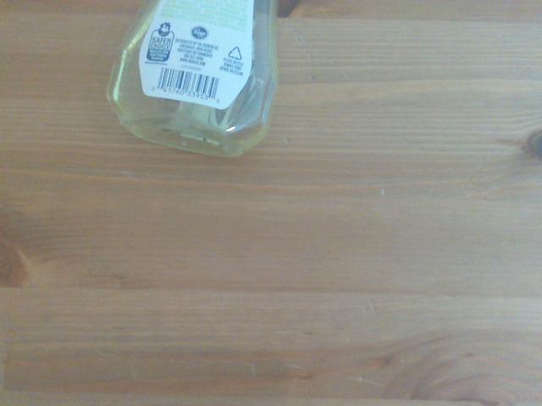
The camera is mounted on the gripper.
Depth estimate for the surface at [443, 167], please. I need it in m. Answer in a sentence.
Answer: The distance from the camera to the surface at [443, 167] is 0.303 meters.
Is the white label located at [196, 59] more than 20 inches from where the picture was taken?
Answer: No
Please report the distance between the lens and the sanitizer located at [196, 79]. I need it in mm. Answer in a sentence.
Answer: From the viewpoint of this photo, the sanitizer located at [196, 79] is 268 millimeters away.
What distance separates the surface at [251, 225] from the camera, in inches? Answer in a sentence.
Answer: The camera sees the surface at [251, 225] at a depth of 11.6 inches.
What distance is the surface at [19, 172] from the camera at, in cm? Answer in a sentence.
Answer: In camera coordinates, the surface at [19, 172] has a depth of 30.1 centimeters.
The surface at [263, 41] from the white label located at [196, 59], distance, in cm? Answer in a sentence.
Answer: Measured in 3D, the distance from the surface at [263, 41] to the white label located at [196, 59] is 4.6 centimeters.
